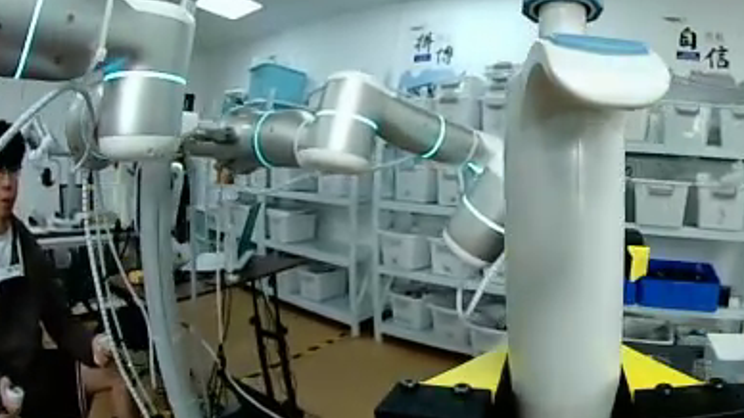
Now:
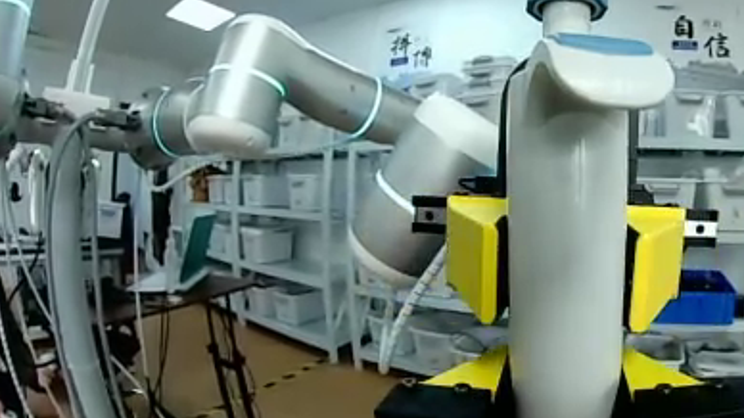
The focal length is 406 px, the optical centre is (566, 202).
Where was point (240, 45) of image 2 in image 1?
[342, 94]
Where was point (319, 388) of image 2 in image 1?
[342, 359]
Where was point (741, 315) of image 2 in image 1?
[724, 304]
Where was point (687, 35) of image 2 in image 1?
[690, 46]
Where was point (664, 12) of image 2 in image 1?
[670, 24]
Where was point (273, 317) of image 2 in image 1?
[297, 293]
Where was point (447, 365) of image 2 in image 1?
[462, 339]
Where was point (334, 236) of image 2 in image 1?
[359, 220]
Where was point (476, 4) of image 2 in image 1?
[495, 8]
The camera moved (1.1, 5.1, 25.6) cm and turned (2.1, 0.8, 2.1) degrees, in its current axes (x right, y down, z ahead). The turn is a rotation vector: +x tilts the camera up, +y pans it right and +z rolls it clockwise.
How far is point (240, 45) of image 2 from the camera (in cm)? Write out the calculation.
In image 1: (342, 94)
Lens distortion: too large to triangulate
Estimated depth ≈ 35.8 cm
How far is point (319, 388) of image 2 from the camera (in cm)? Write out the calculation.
In image 1: (342, 359)
Lens distortion: too large to triangulate
Estimated depth ≈ 177.4 cm
